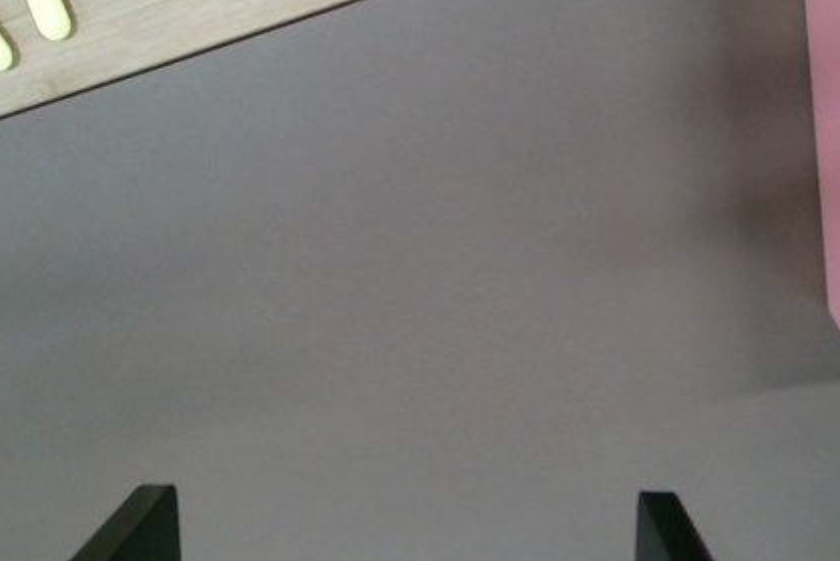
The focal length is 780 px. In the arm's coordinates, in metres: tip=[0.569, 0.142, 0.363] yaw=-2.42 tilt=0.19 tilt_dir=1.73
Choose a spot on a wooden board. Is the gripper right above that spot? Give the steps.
Wooden board: at (149, 7)
Going straight down, the gripper lands at: (498, 163)
Gap right in the image ≈ -0.221 m
Gap up in the image ≈ 0.103 m
Image right, in the arm's axes = (cos(yaw), sin(yaw)) = (cos(-2.42), sin(-2.42)) = (-0.751, -0.661)
Image up, in the arm's axes = (-sin(yaw), cos(yaw)) = (0.661, -0.751)
Move = gap right × image right + gap up × image up = -0.221 × (-0.751, -0.661) + 0.103 × (0.661, -0.751) = (0.234, 0.069) m
New position = tip + move = (0.569, 0.142) + (0.234, 0.069) = (0.803, 0.211) m
Length of the move = √(0.234² + 0.069²) = 0.244 m
Lined up (within 0.02 m)? 0.244 ≥ 0.02, so no
